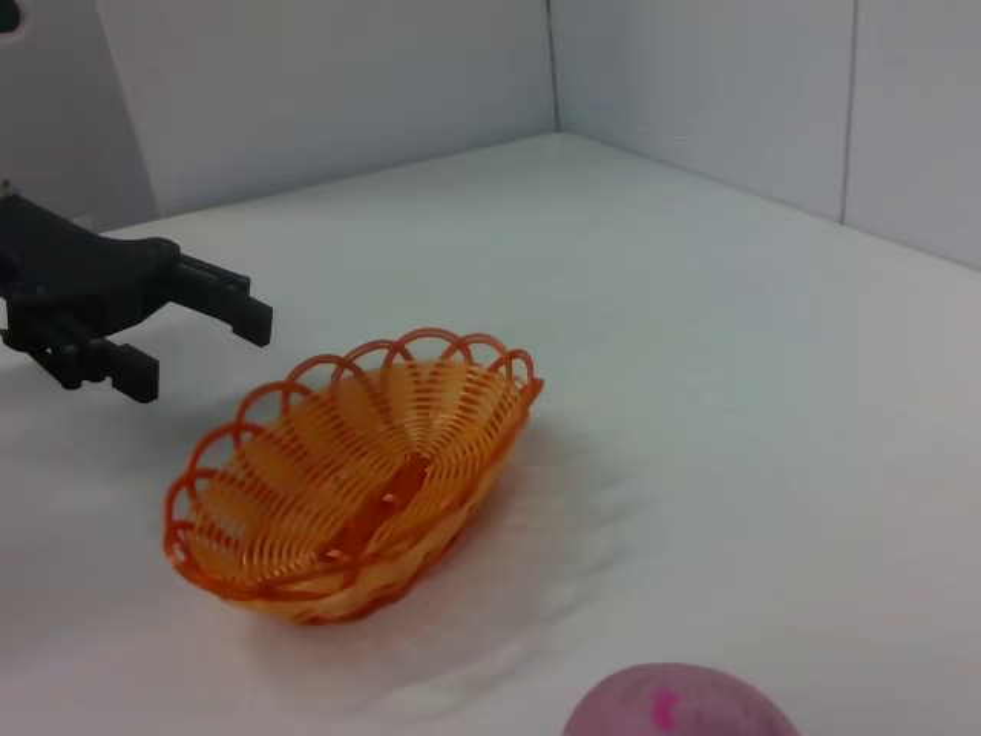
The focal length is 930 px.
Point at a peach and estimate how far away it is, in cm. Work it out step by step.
Pixel: (682, 707)
Opposite edges: (581, 699), (770, 699)
Size in pixels = 770 - 581 = 189 px
Real size ≈ 4.8 cm
Depth = focal length * real size / size in pixels = 930 * 4.8 / 189 = 23.6 cm
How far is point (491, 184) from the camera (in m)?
0.792
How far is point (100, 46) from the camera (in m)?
0.765
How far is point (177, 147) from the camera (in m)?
0.803
